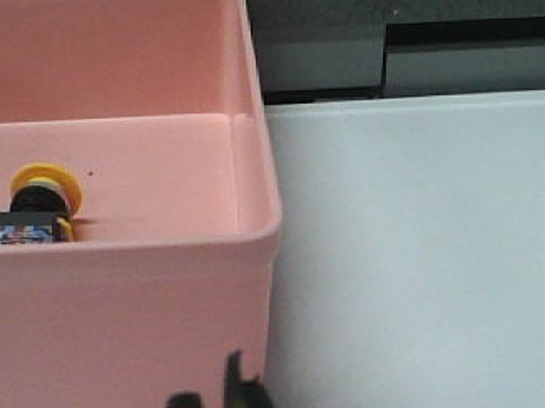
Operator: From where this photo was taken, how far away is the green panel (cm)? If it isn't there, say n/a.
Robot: n/a
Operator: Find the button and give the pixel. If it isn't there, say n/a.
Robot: <35, 208>
